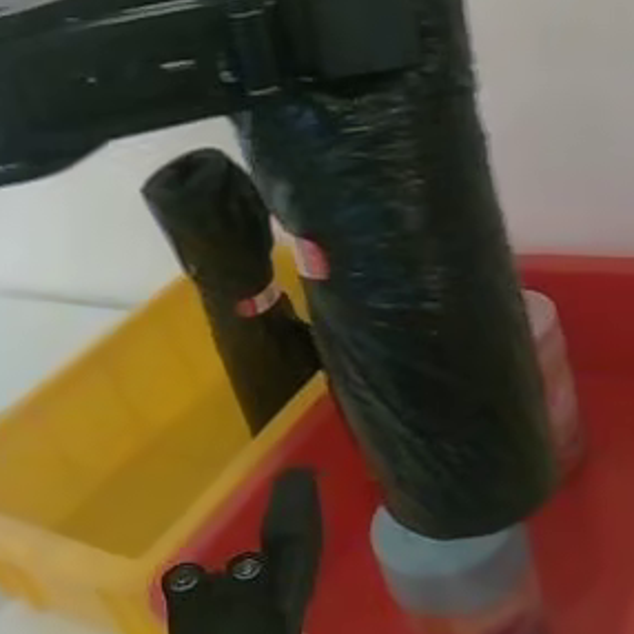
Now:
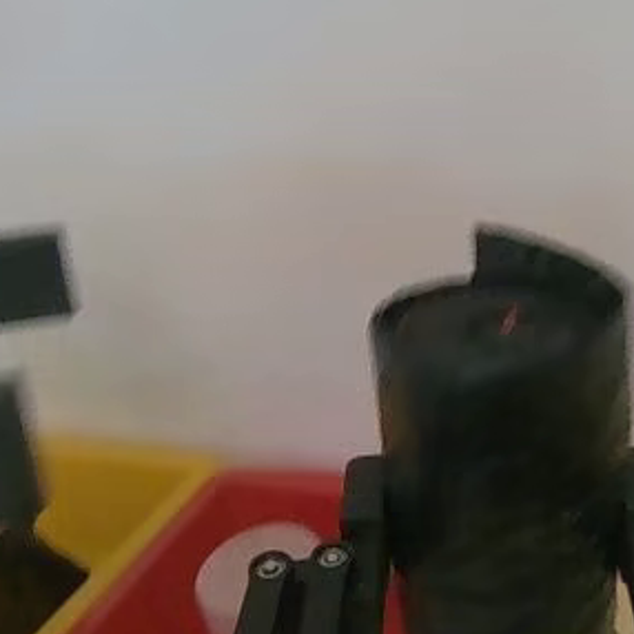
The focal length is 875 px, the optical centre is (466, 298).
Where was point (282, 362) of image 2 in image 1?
[504, 153]
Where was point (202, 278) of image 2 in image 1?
hidden
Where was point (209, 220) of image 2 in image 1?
hidden
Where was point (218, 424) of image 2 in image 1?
hidden
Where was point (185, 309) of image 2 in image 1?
hidden
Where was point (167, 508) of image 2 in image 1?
hidden
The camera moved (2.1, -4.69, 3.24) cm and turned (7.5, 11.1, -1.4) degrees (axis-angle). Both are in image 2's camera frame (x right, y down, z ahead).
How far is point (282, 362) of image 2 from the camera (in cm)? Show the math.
Same point in image 1: (504, 153)
Lens distortion: small
With the camera's turn undone = (504, 153) rotated by (-7.5, -11.1, 1.4) degrees = (336, 267)
Disparity in y = 267 - 362 = -95 px
Pixels from centre = 267 - 298 = -31 px
Depth = (focal length × move down - pixels from centre × move ahead) / disparity = (875 × (-4.69) - (-31) × 3.24) / (-95) = (-4103.75 - (-100.44)) / (-95) = -4003.31 / (-95) = 42.1 cm
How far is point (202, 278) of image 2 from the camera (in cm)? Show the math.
Same point in image 1: hidden, so can't triangulate
Estimated depth ≈ 41.2 cm
